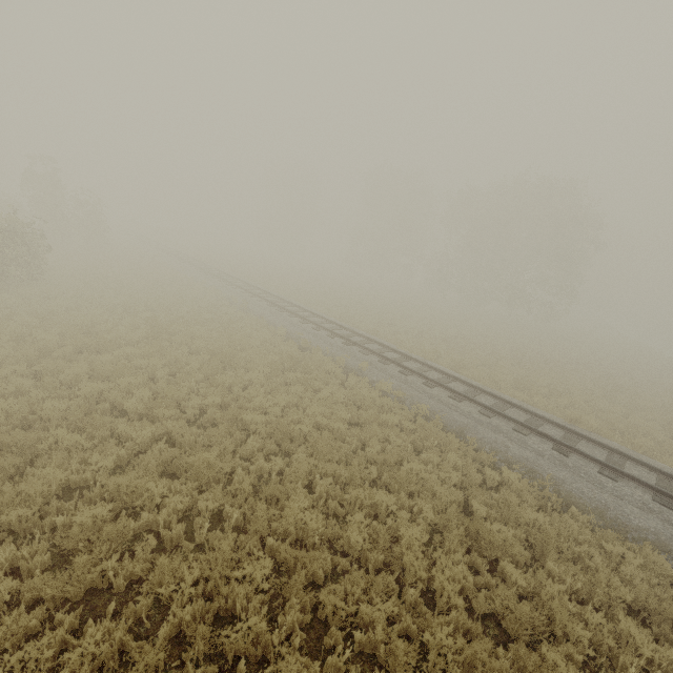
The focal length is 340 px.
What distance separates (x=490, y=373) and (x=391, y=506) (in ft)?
42.8

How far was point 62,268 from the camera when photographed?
69.2ft

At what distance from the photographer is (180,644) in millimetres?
4574

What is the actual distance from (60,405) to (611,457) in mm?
15903

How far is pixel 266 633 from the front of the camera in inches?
180

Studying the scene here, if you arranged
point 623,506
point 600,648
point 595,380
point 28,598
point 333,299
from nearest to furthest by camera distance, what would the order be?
point 28,598
point 600,648
point 623,506
point 595,380
point 333,299

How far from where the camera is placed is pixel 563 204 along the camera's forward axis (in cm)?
3488

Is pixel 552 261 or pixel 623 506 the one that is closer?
pixel 623 506

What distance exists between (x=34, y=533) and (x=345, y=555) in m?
5.30

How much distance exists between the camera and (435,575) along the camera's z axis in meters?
5.69

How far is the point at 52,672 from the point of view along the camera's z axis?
13.3 ft

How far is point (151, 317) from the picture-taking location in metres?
15.7

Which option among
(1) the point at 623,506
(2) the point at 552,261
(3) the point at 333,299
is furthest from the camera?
(2) the point at 552,261

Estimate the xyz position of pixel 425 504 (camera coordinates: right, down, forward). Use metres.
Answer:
(2.01, 3.80, 7.62)

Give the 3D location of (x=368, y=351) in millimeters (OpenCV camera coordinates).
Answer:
(1564, 743, 16406)

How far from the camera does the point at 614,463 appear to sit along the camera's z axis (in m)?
10.4

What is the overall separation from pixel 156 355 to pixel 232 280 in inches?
688

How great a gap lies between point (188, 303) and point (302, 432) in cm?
1371

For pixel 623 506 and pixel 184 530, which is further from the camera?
pixel 623 506

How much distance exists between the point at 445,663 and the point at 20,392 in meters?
11.0

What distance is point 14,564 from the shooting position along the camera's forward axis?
16.6ft
